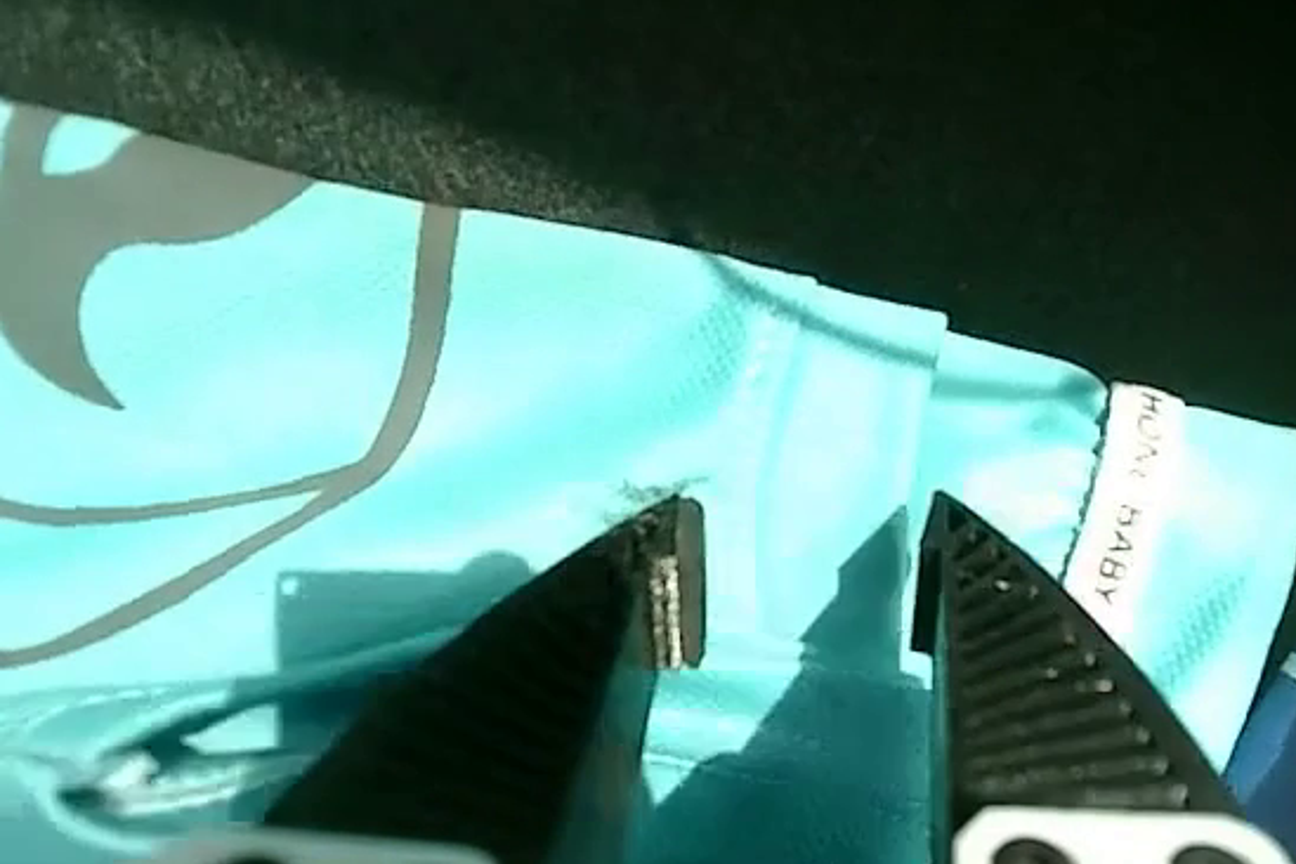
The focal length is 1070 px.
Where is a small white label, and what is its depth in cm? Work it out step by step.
Pixel: (1115, 555)
Edge pixels: (1090, 502), (1163, 520)
Size in pixels = √((1163 - 1090)² + (520 - 502)²) = 75 px
Physical size ≈ 1.1 cm
Depth = focal length × physical size / size in pixels = 1070 × 1.1 / 75 = 15.7 cm
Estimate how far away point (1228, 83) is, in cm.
16.3
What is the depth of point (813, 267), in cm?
15.8
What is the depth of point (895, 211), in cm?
15.9
